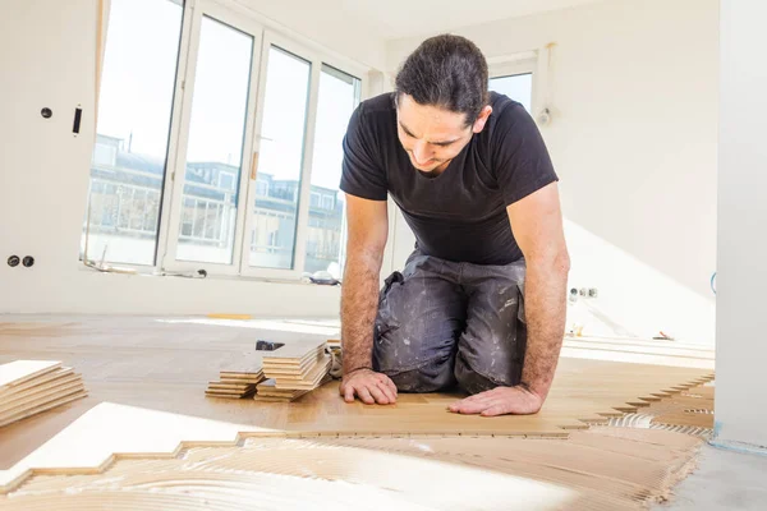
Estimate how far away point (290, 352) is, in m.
1.45
